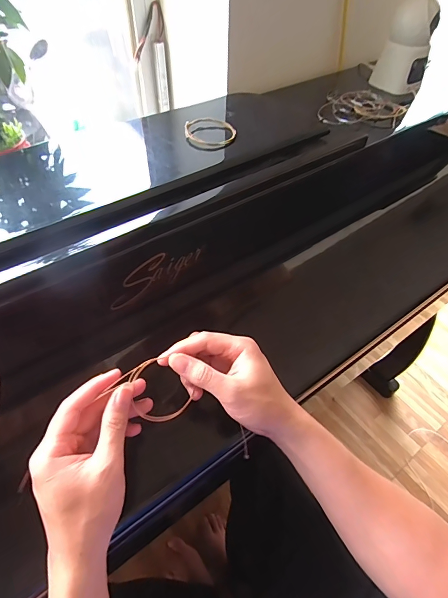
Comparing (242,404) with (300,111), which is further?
(300,111)

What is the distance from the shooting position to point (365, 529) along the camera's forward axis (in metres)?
0.33

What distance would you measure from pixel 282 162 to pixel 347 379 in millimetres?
957

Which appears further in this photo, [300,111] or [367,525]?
[300,111]

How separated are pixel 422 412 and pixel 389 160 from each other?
0.82 m

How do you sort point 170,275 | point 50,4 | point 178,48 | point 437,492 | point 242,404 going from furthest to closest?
point 50,4 > point 437,492 > point 178,48 > point 170,275 > point 242,404

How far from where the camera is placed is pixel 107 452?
0.28 metres

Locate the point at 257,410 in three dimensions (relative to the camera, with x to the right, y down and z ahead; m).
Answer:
(0.031, 0.101, 0.317)

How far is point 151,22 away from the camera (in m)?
0.62

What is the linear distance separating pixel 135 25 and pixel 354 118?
0.42 metres

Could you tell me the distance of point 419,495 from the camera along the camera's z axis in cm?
101.9

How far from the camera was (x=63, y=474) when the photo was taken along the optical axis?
0.26m

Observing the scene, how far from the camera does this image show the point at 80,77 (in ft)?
4.30

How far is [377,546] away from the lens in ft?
1.07

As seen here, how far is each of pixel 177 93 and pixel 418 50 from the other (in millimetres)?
431

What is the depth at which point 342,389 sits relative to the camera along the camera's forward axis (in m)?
1.20

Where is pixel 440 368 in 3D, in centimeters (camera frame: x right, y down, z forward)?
(77.3, 24.8, 125.4)

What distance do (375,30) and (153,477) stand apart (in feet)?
3.28

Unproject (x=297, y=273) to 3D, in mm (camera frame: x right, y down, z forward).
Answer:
(295, -103, 1419)

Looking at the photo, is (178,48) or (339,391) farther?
(339,391)

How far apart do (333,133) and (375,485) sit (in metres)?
0.45

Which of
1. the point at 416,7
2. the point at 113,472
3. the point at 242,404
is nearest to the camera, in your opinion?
the point at 113,472

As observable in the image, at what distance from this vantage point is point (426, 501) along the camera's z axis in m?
1.01
